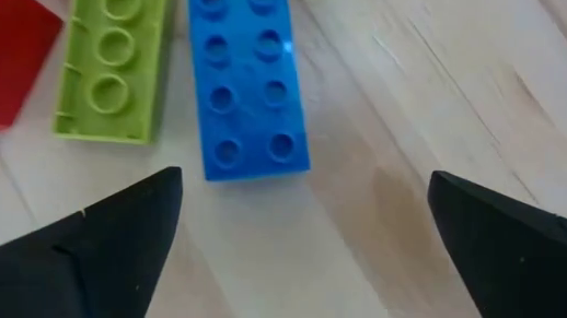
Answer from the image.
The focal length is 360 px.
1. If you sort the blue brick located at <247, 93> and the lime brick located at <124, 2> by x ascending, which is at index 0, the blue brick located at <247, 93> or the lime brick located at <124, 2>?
the lime brick
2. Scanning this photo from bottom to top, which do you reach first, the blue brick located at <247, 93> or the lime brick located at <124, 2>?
the blue brick
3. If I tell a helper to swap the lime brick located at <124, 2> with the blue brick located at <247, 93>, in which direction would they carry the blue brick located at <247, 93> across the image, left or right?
left
